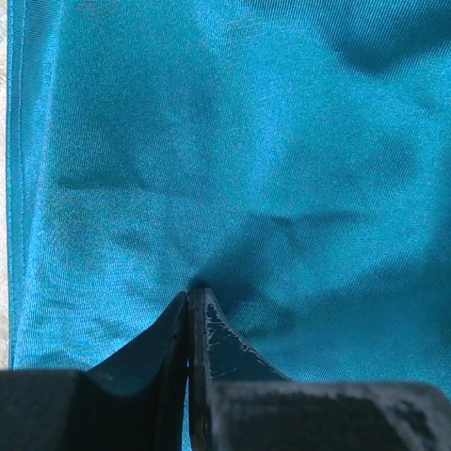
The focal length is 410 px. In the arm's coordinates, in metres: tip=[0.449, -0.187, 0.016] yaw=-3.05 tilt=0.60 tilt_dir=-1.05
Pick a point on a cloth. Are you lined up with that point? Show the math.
Cloth: pixel (327, 157)
Going straight down, the gripper lands at: (199, 294)
Gap right in the picture: about 0.042 m
Gap up in the picture: about 0.052 m
Picture right, in the arm's axes = (cos(yaw), sin(yaw)) = (cos(-3.05), sin(-3.05)) = (-0.996, -0.091)
Picture up, in the arm's axes = (-sin(yaw), cos(yaw)) = (0.091, -0.996)
Move = gap right * picture right + gap up * picture up = 0.042 * (-0.996, -0.091) + 0.052 * (0.091, -0.996) = (-0.037, -0.056) m
Target = tip + move = (0.449, -0.187) + (-0.037, -0.056) = (0.412, -0.243) m
Distance to move = sqrt((-0.037)^2 + (-0.056)^2) = 0.067 m
Lined up (within 0.02 m)? 0.067 >= 0.02, so no
